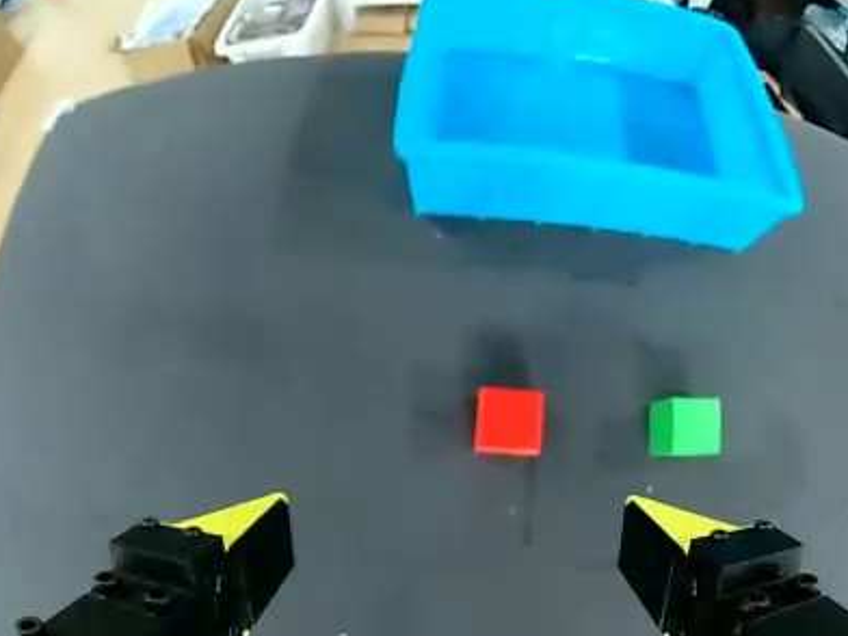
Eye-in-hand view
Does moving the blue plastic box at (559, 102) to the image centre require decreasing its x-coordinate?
Yes.
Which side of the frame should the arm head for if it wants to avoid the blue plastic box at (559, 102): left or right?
Left.
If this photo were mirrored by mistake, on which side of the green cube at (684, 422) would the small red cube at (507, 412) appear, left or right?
Right.
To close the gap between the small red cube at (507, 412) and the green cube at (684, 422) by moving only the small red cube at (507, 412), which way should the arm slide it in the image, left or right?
Right.
